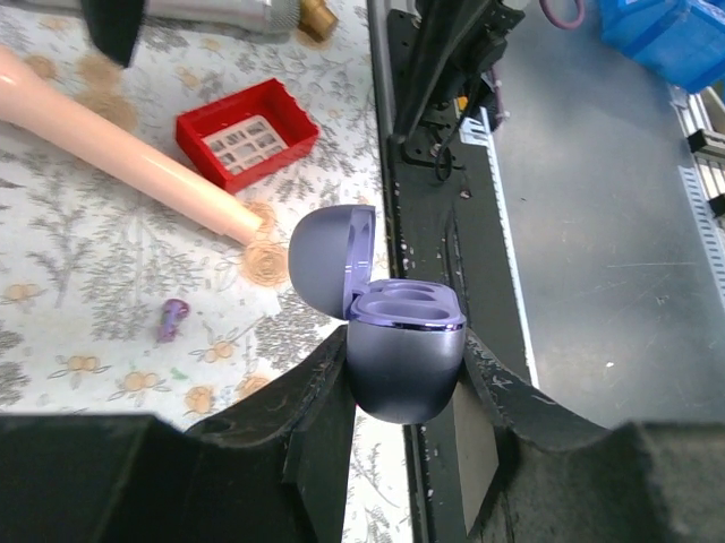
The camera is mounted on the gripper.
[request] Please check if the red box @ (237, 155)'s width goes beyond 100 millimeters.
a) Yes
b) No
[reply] b) No
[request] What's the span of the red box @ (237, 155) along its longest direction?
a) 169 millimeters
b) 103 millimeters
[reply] b) 103 millimeters
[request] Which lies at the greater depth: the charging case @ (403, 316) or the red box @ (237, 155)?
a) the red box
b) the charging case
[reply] a) the red box
